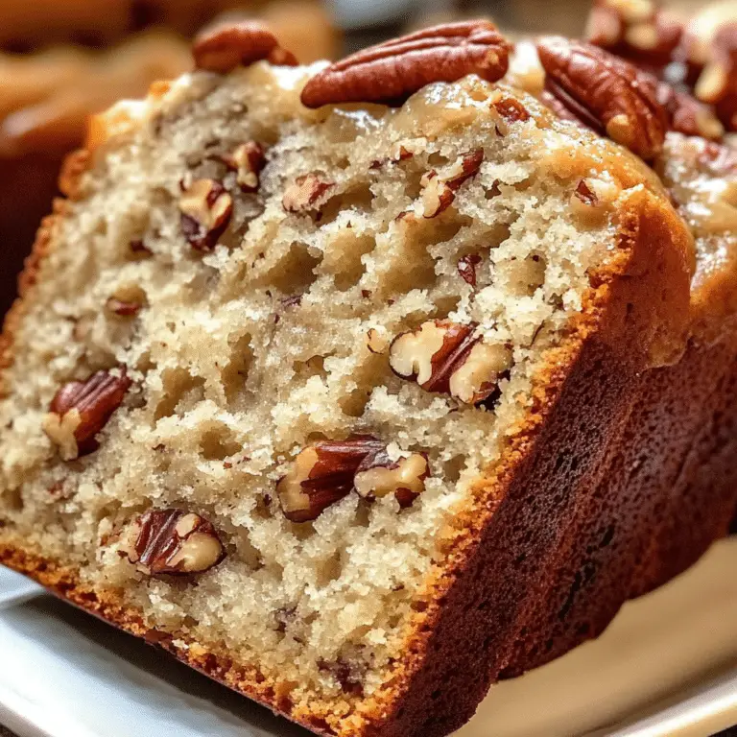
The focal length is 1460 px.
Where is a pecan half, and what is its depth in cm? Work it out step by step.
Pixel: (411, 64)
Opposite edges: (301, 95), (507, 41)
Size in pixels = √((507 − 301)² + (95 − 41)²) = 213 px
Actual size ≈ 3.0 cm
Distance from the camera = focal length × actual size / size in pixels = 1460 × 3.0 / 213 = 20.6 cm
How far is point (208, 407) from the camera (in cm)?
20.6
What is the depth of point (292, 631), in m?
0.192
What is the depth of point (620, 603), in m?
0.228
